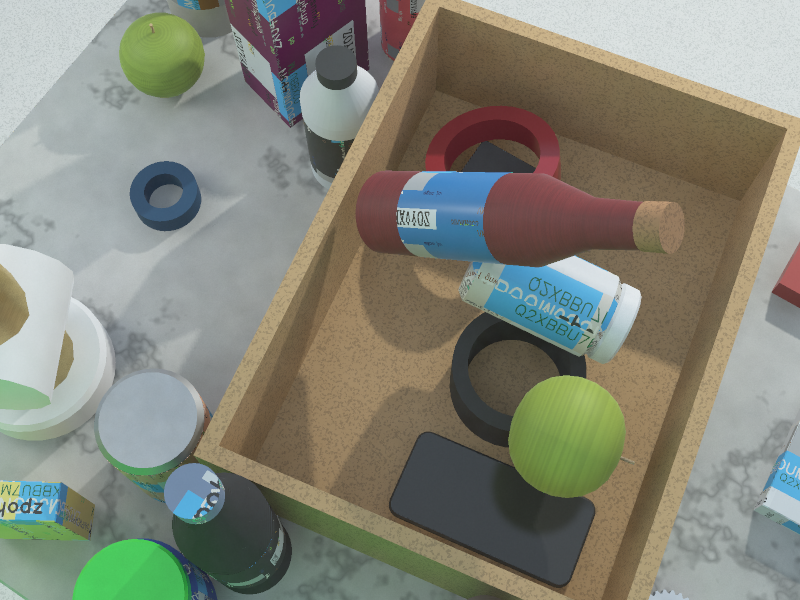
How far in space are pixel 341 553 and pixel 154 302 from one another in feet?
0.83

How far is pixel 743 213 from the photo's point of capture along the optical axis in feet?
2.72

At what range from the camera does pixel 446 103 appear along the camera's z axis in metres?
0.92

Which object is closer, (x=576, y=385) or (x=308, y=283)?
(x=576, y=385)

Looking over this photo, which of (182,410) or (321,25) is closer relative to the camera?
(182,410)

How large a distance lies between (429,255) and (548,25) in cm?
126.8

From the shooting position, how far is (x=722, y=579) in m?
0.77

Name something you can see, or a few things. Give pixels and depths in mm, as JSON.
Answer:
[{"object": "bottle", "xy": [505, 218], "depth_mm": 654}, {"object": "jar", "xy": [557, 303], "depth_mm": 728}]

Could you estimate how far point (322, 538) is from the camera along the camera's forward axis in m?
0.78

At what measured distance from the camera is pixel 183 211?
33.92 inches

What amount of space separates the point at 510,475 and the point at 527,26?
341 millimetres

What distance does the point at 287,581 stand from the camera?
2.531 ft

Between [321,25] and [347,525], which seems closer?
[347,525]

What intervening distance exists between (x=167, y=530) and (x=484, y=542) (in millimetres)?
236

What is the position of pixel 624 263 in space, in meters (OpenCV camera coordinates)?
(0.183, -0.030, 0.859)

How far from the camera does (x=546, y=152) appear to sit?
0.82 m

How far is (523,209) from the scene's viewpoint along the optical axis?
2.127ft

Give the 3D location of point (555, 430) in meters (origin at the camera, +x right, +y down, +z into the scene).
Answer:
(0.101, 0.084, 0.682)
